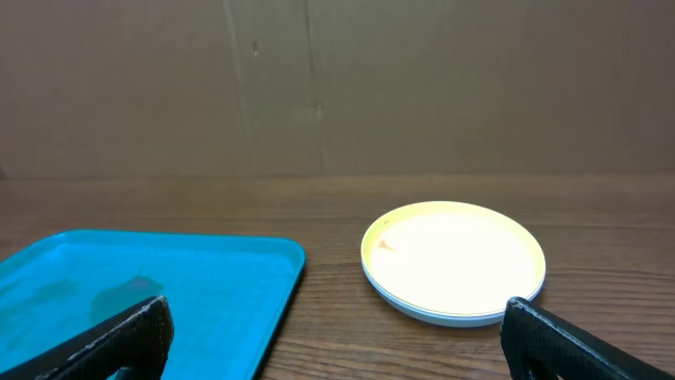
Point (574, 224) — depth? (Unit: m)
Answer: 0.434 meters
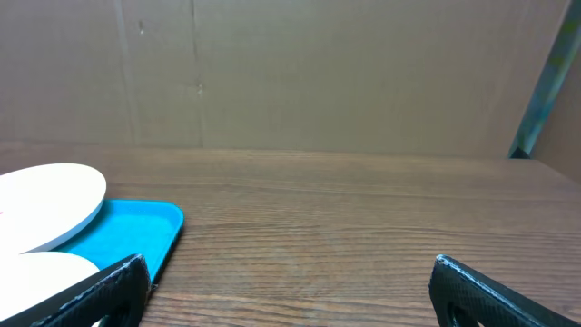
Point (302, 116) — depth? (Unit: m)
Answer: 0.600 meters
